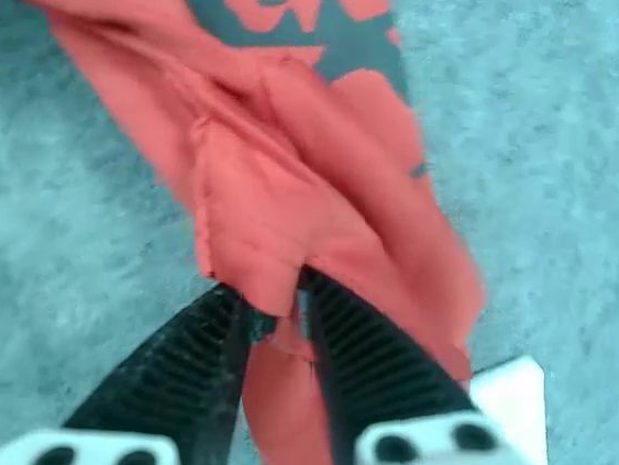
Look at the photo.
How far is the surface at <479, 163> from me, looking through this camera? (in m) No need to be exact. Leave out the unit.
0.19
Work out how far the surface at <554, 189> is from the surface at <324, 305>. (in m) No need to be exact. Leave out the unit.
0.14
Would you say the surface at <324, 305> is behind the surface at <530, 363>, depth-wise, from the camera's view? (yes/no)
No
Would you say the surface at <20, 132> is behind the surface at <596, 325>, depth-wise, from the camera's view? (yes/no)
No
How far is the surface at <554, 189> from me, looking through this camera? (in m) No need to be exact. Leave out the unit.
0.21
The surface at <133, 229> is how far from the camera? (in m) No need to be exact. Leave out the unit.
0.17
